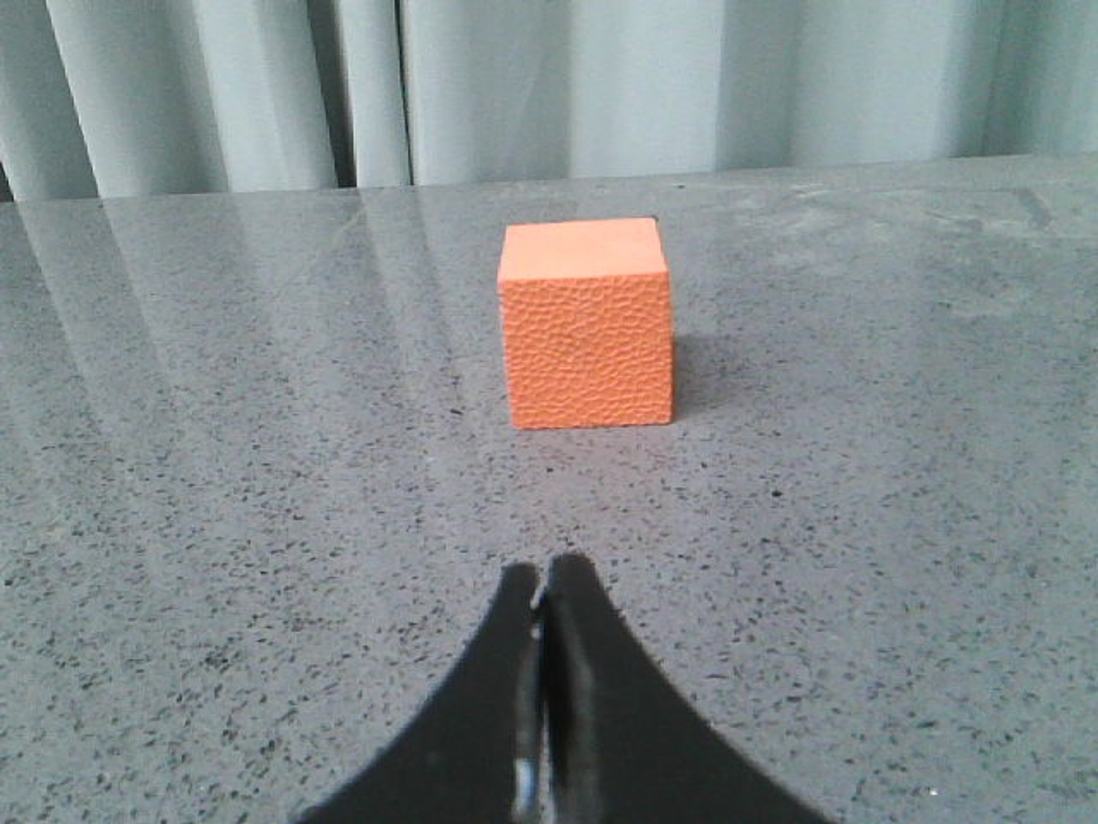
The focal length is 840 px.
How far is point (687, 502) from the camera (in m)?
0.27
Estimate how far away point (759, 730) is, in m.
0.19
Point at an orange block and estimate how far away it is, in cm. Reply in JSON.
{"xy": [584, 344], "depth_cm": 29.6}
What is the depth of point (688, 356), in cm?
36.0
